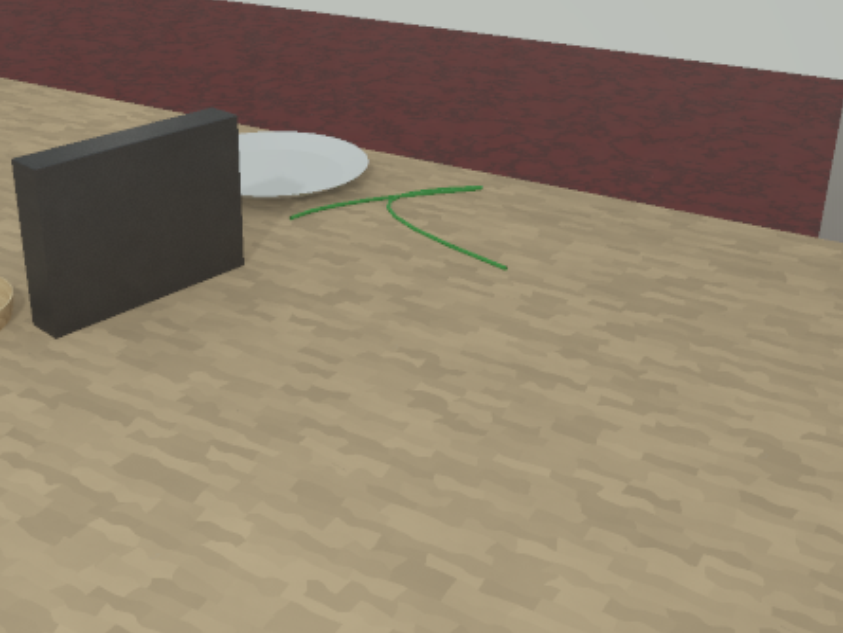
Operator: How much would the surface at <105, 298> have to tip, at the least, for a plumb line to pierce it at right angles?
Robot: 90 deg
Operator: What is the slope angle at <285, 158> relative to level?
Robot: 1 deg
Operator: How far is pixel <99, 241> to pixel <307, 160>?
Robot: 41.1 cm
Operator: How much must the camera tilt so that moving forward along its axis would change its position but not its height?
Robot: 28 deg
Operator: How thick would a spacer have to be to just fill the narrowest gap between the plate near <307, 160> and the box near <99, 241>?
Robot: 11.0 cm
